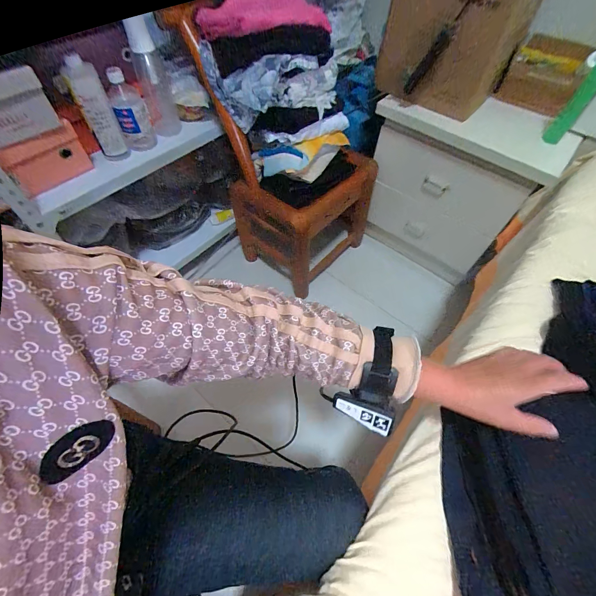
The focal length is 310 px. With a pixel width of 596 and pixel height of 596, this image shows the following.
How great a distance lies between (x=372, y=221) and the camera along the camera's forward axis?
1.128 metres

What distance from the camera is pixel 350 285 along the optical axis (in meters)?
1.337

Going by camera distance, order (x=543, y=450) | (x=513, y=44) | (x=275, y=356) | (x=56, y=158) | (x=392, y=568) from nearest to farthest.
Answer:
1. (x=275, y=356)
2. (x=392, y=568)
3. (x=543, y=450)
4. (x=56, y=158)
5. (x=513, y=44)

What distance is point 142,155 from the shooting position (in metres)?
0.749

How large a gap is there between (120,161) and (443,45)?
81.3 centimetres

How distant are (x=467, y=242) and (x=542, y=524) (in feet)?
2.793

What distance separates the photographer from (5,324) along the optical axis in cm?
14.4

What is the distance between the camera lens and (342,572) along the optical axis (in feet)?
1.161

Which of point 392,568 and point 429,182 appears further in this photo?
point 429,182

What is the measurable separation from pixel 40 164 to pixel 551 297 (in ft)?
3.244

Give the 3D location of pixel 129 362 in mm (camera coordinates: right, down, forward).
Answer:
(-113, 44, 209)

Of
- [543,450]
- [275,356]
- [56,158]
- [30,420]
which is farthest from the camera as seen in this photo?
[56,158]

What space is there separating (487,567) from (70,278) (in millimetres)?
472

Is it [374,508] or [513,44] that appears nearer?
[374,508]

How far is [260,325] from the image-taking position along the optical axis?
0.927ft

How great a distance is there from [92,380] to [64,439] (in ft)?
0.118

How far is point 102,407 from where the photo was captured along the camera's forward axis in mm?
181

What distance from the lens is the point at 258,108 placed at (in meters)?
0.677

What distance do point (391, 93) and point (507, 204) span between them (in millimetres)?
462

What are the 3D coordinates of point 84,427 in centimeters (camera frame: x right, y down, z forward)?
(-12.3, 7.4, 17.8)

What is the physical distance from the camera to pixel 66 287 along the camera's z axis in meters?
0.176

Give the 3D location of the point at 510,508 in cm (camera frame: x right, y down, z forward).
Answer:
(24.4, 24.2, 35.6)

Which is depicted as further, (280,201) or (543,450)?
(280,201)
